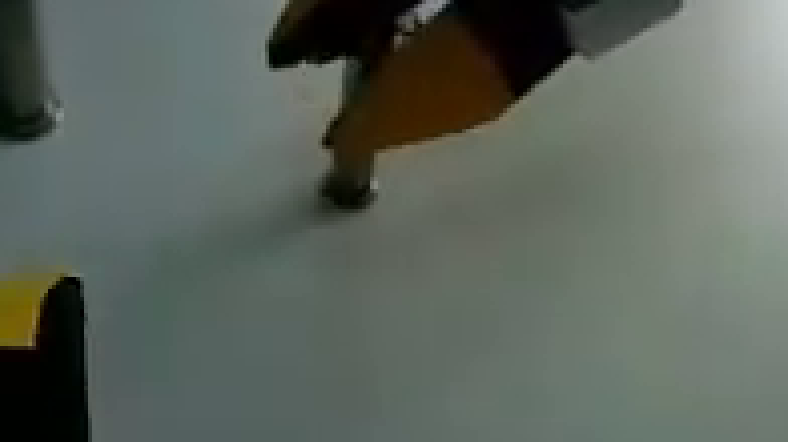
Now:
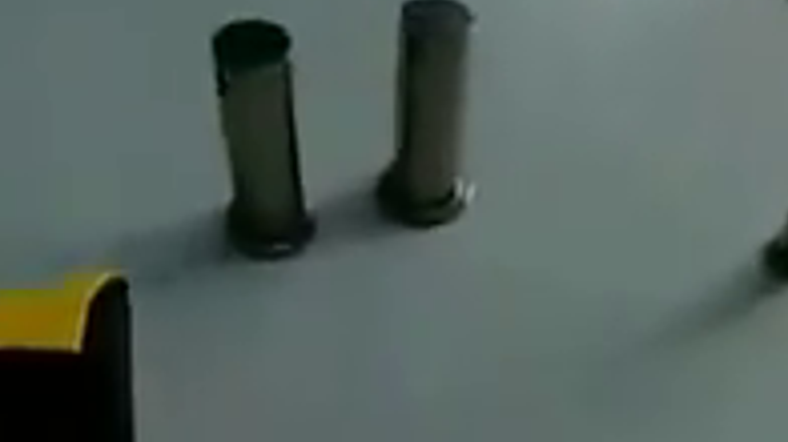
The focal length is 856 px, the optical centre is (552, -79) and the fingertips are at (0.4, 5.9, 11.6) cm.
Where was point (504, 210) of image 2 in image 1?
[93, 129]
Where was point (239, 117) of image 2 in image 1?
out of view
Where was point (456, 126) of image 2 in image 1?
[34, 47]
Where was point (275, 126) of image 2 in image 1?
out of view
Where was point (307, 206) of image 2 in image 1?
out of view
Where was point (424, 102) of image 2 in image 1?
[4, 23]
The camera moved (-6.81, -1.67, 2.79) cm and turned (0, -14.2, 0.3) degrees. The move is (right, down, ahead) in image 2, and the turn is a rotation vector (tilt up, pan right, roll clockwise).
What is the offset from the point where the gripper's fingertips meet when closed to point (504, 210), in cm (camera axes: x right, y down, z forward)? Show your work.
Match in image 1: (93, 129)
Lens distortion: too large to triangulate
Depth ≈ 23.8 cm
Right of the camera ≈ -1.4 cm
Down from the camera ≈ 8.4 cm
Offset = (right, down, depth) - fingertips = (-1.4, 8.4, 23.8) - (0.4, 5.9, 11.6) = (-1.8, 2.5, 12.2) cm
Between the fingers? no
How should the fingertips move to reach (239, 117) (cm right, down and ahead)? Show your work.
Match in image 1: out of view, so can't triangulate
Depth ≈ 18.8 cm
Right of the camera ≈ -7.3 cm
Down from the camera ≈ 4.6 cm
Offset = (right, down, depth) - fingertips = (-7.3, 4.6, 18.8) - (0.4, 5.9, 11.6) = (-7.7, -1.3, 7.2) cm
Between the fingers? no
